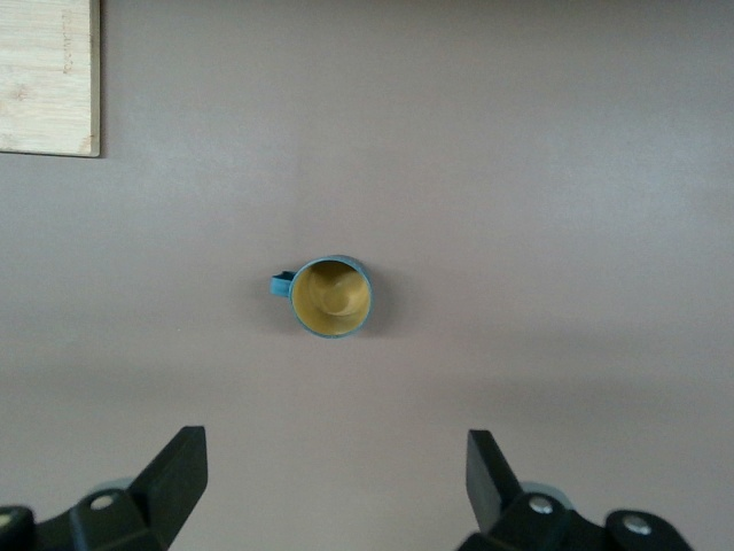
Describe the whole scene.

A blue mug with a yellow interior sits on a plain greyish surface, seen from above. Part of a light wooden board shows in the top left corner. Two black gripper fingers reach in from the bottom left and bottom right.

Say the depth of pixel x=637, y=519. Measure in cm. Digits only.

9.6

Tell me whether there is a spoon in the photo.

No, there isn't one.

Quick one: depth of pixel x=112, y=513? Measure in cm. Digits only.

10.2

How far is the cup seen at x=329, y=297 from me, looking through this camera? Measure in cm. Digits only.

54.5

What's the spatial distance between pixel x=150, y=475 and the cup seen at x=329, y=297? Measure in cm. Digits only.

42.9

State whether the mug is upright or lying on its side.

The mug is standing upright with its opening facing up.

